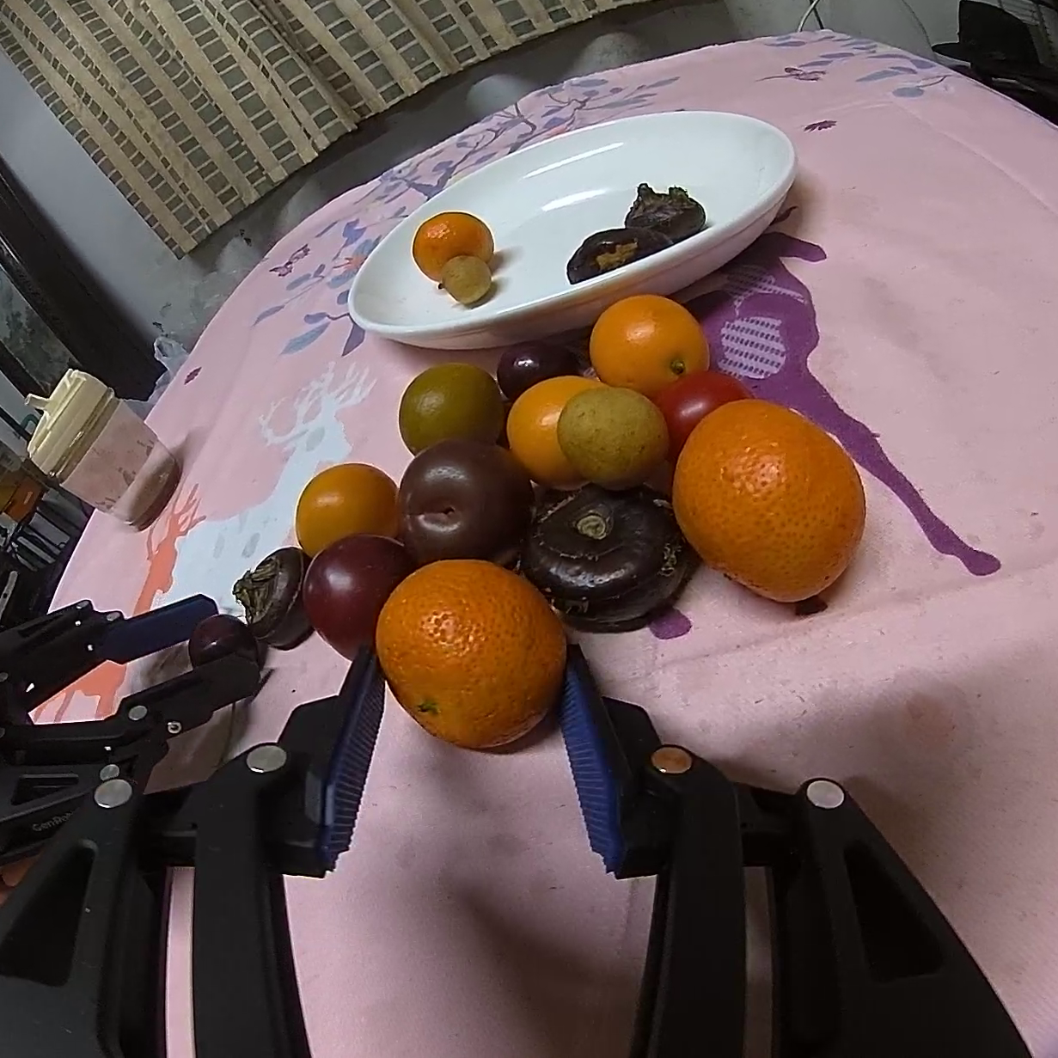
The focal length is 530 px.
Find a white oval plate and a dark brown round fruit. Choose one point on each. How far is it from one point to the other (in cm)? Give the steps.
White oval plate: pixel (541, 198), depth ≈ 30.0 cm
Dark brown round fruit: pixel (350, 578), depth ≈ 14.2 cm
Offset in the image plane ≈ 24.4 cm
Depth offset = 30.0 - 14.2 = 15.8 cm
Total distance = √(offset in the image plane² + depth offset²) = √(24.4² + 15.8²) = 29.1 cm
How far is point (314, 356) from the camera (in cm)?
34.1
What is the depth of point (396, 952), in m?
0.100
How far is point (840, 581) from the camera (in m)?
0.103
